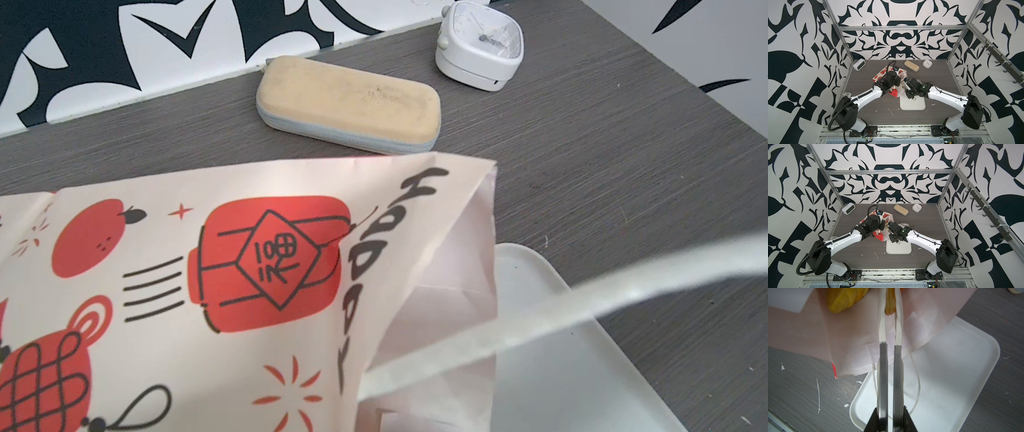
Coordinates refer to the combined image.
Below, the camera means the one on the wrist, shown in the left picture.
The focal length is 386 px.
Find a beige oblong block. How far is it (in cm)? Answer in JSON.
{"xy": [350, 110], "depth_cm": 35.4}
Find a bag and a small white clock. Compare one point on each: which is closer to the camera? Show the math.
Bag: pixel (185, 285), depth ≈ 15.5 cm
Small white clock: pixel (481, 43), depth ≈ 41.9 cm
Depths: 15.5 < 41.9
Answer: bag
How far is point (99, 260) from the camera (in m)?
0.177
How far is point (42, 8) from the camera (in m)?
0.339
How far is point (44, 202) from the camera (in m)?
0.228
